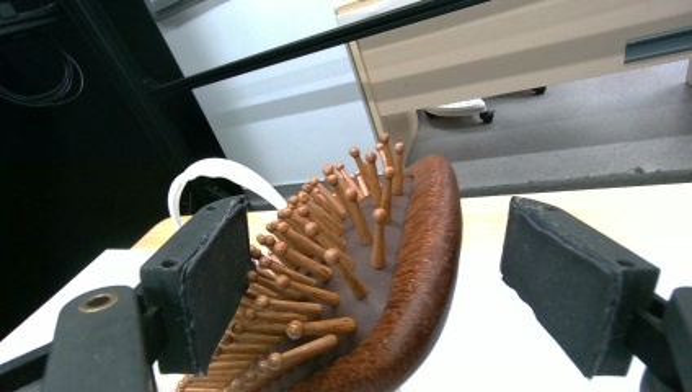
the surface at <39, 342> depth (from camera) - 37.0cm
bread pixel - bread not visible
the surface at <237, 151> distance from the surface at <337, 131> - 54.4cm
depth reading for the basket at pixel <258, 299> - not in view
